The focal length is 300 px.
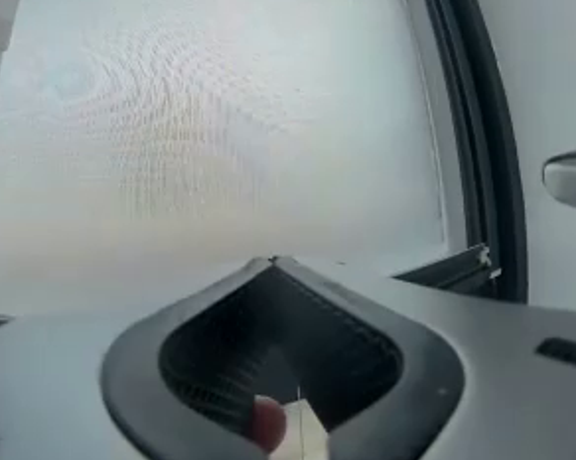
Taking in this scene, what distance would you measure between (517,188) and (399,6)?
0.434 meters

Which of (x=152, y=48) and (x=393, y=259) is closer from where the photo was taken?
(x=152, y=48)

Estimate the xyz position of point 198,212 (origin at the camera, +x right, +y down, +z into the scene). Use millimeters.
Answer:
(-114, -19, 377)

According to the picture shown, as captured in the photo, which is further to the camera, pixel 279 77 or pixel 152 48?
pixel 279 77

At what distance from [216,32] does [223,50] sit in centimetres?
3.1

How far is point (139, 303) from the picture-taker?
36.0 centimetres

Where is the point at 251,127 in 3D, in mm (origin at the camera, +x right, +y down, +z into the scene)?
(-50, -139, 392)

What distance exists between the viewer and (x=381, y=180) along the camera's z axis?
1.600 feet

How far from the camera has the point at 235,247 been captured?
0.401m

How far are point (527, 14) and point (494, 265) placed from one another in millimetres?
448

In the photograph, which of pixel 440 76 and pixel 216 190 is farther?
pixel 440 76

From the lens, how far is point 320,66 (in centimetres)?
42.6

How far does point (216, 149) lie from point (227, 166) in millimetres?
29

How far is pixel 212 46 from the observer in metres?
0.354

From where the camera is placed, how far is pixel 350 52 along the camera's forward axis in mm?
447

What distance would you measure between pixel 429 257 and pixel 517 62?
0.392m

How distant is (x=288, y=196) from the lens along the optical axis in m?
0.424

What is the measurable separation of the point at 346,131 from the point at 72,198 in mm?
401

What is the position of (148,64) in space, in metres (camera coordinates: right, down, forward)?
(-0.187, -0.208, 0.325)

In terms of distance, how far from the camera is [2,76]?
0.824ft

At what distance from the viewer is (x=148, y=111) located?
0.335 meters
